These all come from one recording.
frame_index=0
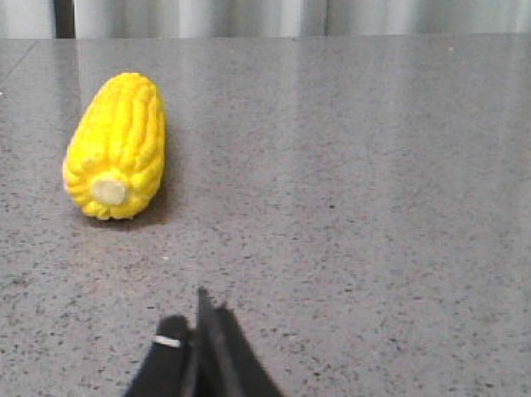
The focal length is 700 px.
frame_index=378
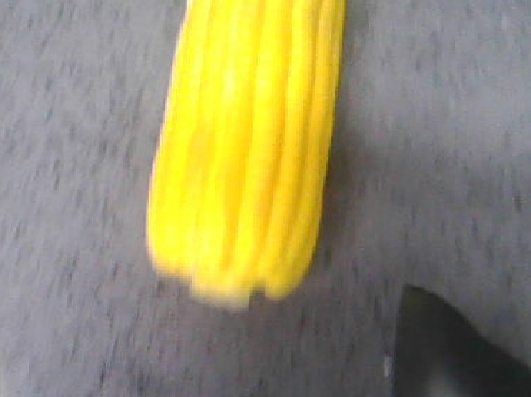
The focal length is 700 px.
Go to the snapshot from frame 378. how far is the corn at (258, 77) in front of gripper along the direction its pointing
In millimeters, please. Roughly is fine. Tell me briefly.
102 mm more.
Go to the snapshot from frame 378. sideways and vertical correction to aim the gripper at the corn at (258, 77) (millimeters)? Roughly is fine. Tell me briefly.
Adjust 17 mm to the right and 26 mm up.
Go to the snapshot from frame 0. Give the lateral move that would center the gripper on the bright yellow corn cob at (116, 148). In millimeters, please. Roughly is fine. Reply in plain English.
40 mm to the left to line up with the bright yellow corn cob at (116, 148).
